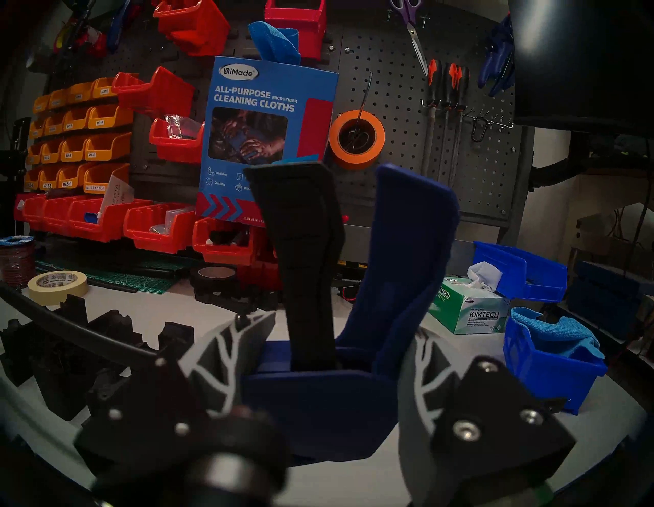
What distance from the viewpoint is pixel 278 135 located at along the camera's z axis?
341mm

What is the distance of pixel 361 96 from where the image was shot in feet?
1.697

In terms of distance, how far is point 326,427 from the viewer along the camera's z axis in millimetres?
102

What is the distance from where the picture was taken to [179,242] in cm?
43.6

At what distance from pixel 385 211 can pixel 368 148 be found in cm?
46.6

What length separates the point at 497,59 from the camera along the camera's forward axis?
0.392m

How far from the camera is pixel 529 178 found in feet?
1.738

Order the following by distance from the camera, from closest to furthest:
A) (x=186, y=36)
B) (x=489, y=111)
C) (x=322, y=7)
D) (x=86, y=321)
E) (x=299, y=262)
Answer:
1. (x=299, y=262)
2. (x=86, y=321)
3. (x=322, y=7)
4. (x=186, y=36)
5. (x=489, y=111)

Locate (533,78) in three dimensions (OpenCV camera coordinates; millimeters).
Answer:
(341, -280, 311)

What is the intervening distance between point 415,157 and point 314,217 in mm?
543

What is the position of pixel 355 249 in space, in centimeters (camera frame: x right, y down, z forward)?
(7.5, -0.5, 56.0)

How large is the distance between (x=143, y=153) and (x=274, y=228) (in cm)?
67.5

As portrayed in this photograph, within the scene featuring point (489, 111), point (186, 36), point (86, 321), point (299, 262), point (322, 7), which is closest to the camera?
point (299, 262)

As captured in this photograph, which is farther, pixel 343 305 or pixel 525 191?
pixel 525 191

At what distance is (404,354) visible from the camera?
0.096 metres

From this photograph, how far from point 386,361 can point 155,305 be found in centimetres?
43.7

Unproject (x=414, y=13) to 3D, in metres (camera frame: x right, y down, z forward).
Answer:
(0.180, -0.467, 0.397)

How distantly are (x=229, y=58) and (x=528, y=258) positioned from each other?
2.158 ft

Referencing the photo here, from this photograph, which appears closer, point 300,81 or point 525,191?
point 300,81

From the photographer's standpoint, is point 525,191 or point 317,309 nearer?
point 317,309

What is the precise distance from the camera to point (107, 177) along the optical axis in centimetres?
54.3

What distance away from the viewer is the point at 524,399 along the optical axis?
0.058 metres

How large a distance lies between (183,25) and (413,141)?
0.521 meters
